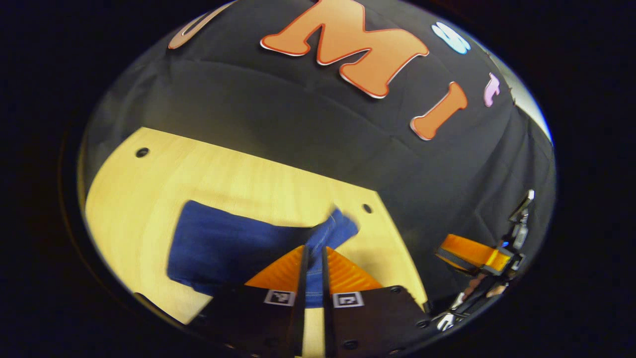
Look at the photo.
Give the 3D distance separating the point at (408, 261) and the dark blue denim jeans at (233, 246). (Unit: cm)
81.8 cm.
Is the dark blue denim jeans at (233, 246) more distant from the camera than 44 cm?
No.
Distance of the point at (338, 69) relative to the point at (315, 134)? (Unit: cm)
23.0 cm.
